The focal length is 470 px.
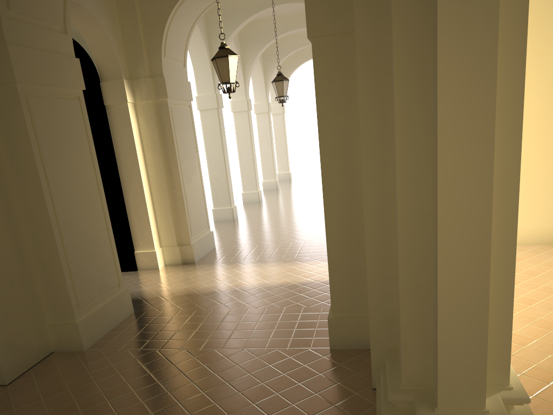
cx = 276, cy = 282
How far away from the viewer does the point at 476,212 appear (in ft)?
10.5

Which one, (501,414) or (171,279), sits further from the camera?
(171,279)

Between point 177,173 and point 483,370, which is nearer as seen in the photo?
point 483,370

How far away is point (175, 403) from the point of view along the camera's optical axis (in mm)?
5133

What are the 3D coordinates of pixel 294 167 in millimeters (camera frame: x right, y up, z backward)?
(1292, 8474, -34804)

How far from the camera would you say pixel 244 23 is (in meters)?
14.1

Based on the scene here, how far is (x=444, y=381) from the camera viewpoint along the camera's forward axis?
3622mm

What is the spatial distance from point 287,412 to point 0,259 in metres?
4.10

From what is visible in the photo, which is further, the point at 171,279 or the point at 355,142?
the point at 171,279

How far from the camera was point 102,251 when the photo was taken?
7.38 meters

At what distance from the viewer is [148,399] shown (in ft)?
17.3

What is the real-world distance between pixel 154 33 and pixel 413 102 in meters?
8.00

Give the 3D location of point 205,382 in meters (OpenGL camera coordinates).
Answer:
(-0.83, -1.16, -5.52)

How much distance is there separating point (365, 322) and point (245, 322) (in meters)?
2.06

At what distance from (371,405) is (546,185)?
267 inches

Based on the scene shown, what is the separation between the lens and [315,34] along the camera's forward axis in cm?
490

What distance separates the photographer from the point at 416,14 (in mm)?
3190

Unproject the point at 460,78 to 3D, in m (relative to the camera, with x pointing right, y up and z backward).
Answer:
(1.15, 1.28, -2.95)

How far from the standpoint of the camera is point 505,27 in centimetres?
312

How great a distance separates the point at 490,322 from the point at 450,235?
948 mm

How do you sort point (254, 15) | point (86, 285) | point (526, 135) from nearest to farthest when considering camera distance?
1. point (86, 285)
2. point (526, 135)
3. point (254, 15)

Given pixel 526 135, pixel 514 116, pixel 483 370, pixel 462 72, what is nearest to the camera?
pixel 462 72

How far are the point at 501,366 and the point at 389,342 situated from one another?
3.84 feet
